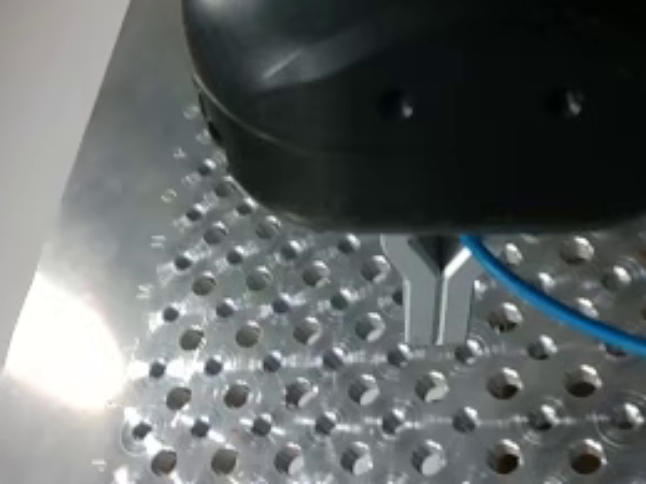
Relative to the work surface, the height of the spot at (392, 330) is 0.0 cm.
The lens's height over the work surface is 19.2 cm.
